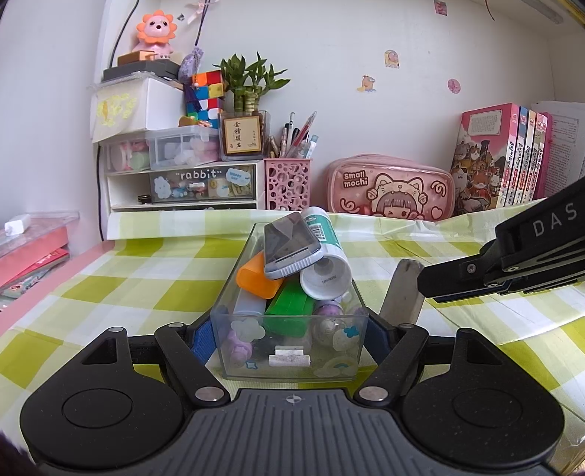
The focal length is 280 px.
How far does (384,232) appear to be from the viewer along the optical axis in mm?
373

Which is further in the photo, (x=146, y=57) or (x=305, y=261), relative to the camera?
(x=146, y=57)

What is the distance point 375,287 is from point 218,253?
17.3 cm

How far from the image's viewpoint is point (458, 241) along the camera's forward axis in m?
0.35

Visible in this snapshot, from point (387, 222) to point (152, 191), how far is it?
1.075 ft

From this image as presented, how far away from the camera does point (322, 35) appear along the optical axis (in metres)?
0.41

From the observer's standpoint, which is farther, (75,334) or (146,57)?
(146,57)

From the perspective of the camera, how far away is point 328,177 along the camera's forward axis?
41.8cm

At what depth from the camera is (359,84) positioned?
0.44 meters

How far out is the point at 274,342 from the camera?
0.12 metres

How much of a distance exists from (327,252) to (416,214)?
1.086 ft

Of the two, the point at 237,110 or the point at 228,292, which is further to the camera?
the point at 237,110

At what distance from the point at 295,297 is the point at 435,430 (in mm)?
111

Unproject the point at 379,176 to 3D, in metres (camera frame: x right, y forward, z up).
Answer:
(0.132, 0.400, 0.093)

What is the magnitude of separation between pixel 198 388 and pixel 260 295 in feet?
0.29

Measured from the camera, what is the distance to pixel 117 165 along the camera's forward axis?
0.32 m

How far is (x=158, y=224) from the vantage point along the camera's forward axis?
0.31 metres

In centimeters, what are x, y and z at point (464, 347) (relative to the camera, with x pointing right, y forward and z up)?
(5.5, 7.2, -3.5)

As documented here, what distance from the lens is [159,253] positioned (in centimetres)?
30.4

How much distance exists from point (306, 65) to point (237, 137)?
191 mm

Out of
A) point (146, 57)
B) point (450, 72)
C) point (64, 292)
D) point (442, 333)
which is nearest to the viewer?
point (442, 333)

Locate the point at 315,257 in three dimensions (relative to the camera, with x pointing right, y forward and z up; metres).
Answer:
(0.012, 0.141, -0.010)

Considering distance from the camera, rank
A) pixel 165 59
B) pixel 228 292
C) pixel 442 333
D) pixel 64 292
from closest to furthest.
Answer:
pixel 228 292 → pixel 442 333 → pixel 64 292 → pixel 165 59
